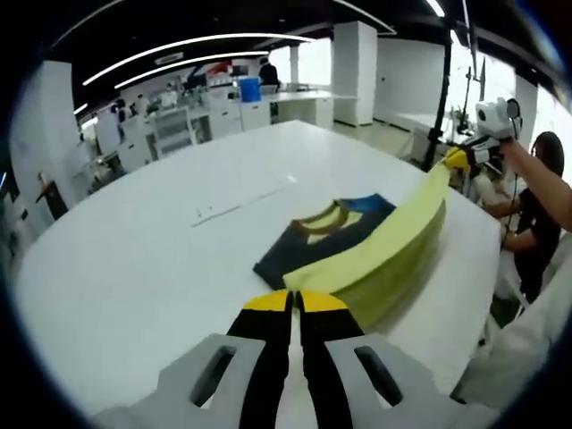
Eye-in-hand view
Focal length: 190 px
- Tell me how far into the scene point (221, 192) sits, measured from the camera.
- 478 mm
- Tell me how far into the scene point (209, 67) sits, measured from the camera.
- 4368 mm
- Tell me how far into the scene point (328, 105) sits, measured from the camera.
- 2731 mm
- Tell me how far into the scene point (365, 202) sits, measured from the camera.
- 425 mm
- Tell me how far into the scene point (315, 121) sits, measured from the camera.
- 2799 mm
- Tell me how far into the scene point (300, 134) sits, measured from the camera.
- 839 mm
